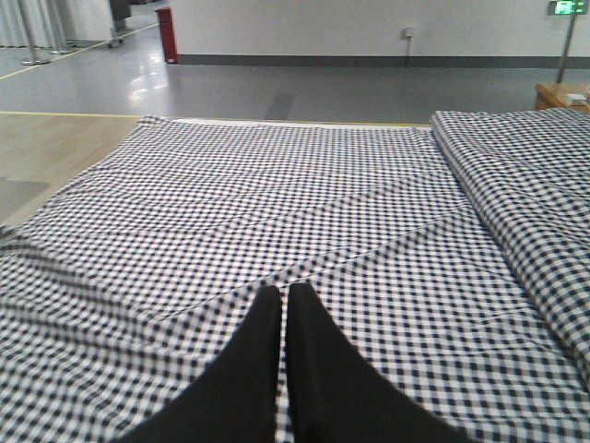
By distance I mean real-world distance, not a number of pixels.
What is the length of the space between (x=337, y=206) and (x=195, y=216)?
0.333m

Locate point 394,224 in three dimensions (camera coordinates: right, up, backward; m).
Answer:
(0.240, -0.048, -0.997)

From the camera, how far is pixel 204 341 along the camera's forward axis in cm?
70.5

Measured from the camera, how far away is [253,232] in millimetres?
983

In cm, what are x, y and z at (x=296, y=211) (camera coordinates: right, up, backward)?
(2.8, -2.1, -105.7)

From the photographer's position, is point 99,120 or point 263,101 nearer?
point 99,120

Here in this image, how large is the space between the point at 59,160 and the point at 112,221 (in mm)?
1936

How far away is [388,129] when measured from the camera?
152.6 centimetres

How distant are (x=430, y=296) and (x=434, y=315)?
0.152ft

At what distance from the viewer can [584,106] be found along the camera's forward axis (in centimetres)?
170.2

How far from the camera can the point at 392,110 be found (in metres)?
3.459

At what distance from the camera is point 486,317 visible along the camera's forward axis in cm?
73.7

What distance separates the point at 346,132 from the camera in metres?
1.532

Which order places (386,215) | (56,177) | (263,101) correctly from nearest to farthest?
(386,215) → (56,177) → (263,101)

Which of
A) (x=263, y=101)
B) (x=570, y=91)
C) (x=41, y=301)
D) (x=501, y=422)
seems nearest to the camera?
(x=501, y=422)

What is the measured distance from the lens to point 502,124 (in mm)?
1340

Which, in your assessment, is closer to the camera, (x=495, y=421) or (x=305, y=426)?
(x=305, y=426)

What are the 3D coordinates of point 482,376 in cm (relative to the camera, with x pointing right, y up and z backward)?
(27.4, -24.0, -63.6)

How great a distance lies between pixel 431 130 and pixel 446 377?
1.027m

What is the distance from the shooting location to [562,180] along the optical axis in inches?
39.30

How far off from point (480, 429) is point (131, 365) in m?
0.472

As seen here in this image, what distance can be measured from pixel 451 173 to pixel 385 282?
52.4 centimetres

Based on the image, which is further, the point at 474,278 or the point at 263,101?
the point at 263,101
